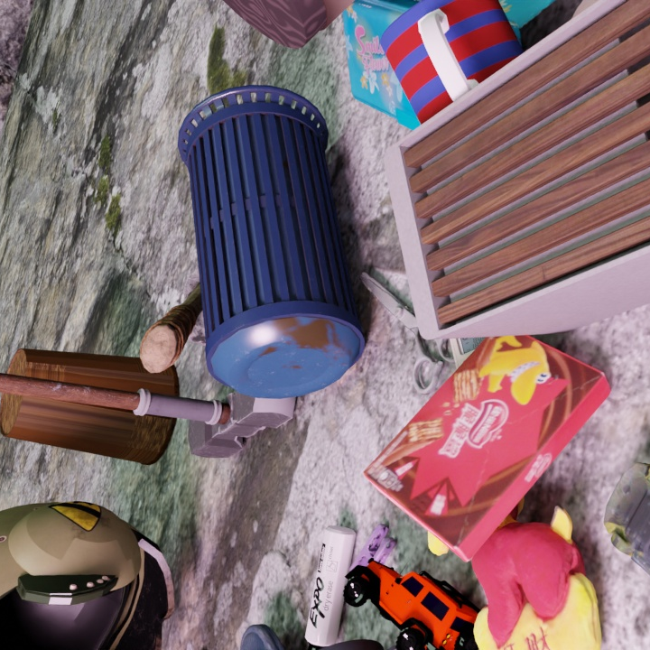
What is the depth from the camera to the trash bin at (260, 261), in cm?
72.1
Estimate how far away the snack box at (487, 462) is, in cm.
49.7
